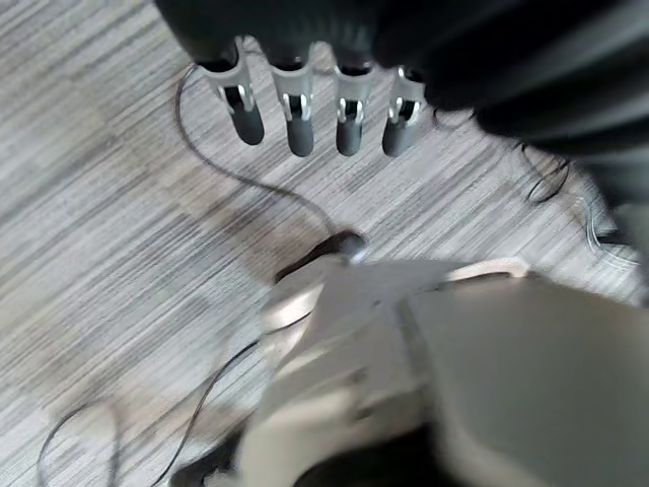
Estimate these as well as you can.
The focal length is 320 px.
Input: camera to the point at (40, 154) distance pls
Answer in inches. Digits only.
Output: 18.1
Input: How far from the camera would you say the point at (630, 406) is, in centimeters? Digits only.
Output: 7.7
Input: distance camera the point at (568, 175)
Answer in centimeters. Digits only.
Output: 65.5
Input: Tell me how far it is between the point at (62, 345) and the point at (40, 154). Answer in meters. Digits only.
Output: 0.289
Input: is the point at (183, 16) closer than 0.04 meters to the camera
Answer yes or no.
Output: no
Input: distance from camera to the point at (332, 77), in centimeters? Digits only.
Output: 53.5
